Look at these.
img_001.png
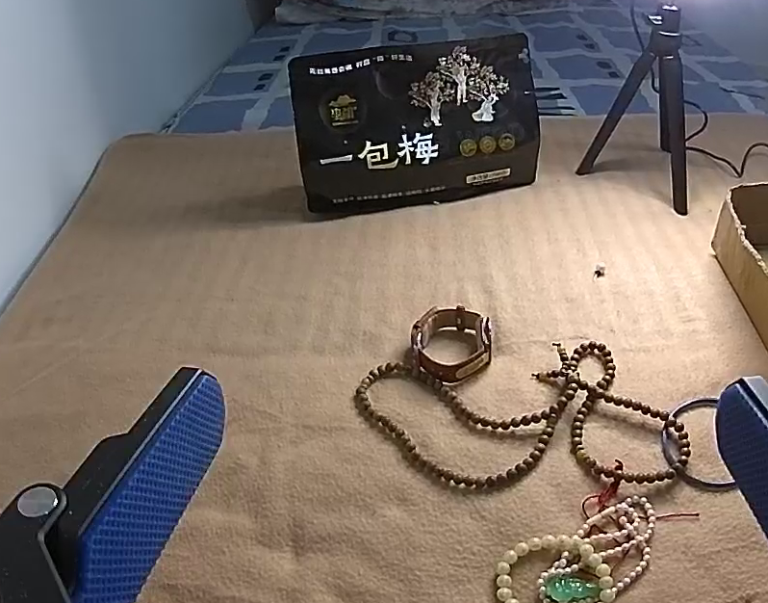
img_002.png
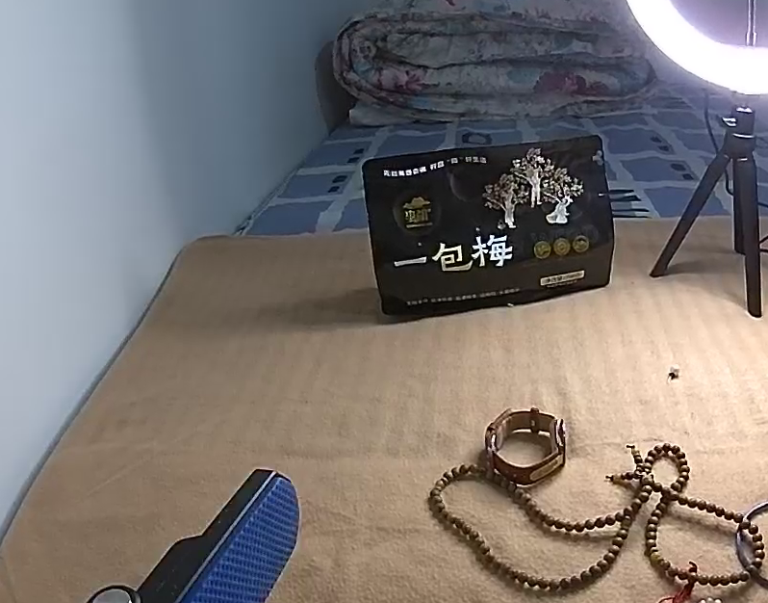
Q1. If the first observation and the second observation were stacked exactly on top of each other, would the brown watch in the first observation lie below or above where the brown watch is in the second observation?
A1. above

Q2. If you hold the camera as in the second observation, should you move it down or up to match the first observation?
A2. down

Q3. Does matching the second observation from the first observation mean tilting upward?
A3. yes

